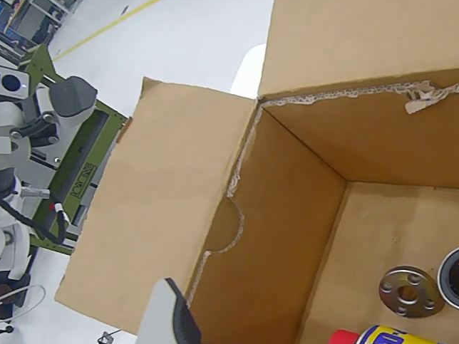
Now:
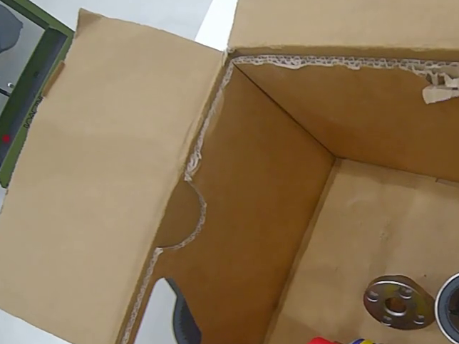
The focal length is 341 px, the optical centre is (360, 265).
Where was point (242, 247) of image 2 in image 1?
[273, 255]
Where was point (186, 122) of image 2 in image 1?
[228, 153]
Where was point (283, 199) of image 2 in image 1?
[305, 216]
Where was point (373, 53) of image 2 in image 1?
[366, 83]
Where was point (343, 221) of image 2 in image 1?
[358, 233]
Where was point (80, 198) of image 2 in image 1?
[146, 217]
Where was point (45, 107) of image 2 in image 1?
[117, 151]
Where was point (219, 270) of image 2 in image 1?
[255, 274]
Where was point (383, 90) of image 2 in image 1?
[377, 111]
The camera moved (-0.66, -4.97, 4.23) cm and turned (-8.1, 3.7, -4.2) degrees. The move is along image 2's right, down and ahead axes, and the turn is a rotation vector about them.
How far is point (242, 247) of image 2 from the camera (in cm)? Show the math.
In image 1: (273, 255)
Lens distortion: small
Corrected for the turn = (273, 255) rotated by (8.1, -3.7, 4.2) degrees = (250, 198)
Parallax in y = 198 - 247 = -49 px
Pixels from centre = 198 - 265 = -67 px
Depth = (focal length * move down - pixels from centre * move ahead) / parallax = (341 * (-4.97) - (-67) * 4.23) / (-49) = (-1694.77 - (-283.41)) / (-49) = -1411.36 / (-49) = 28.8 cm
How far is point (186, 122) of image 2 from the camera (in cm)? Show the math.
In image 1: (228, 153)
Lens distortion: small
Corrected for the turn = (228, 153) rotated by (8.1, -3.7, 4.2) degrees = (204, 81)
Parallax in y = 81 - 122 = -41 px
Pixels from centre = 81 - 265 = -184 px
Depth = (focal length * move down - pixels from centre * move ahead) / parallax = (341 * (-4.97) - (-184) * 4.23) / (-41) = (-1694.77 - (-778.32)) / (-41) = -916.45 / (-41) = 22.4 cm
